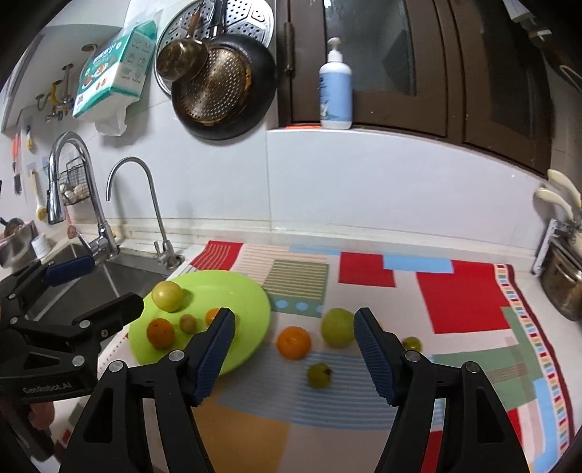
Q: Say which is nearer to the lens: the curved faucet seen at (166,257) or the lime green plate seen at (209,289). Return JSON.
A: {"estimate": "lime green plate"}
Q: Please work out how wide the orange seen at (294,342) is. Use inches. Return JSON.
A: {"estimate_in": 1.6}
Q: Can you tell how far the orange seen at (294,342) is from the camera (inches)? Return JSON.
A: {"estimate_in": 9.5}
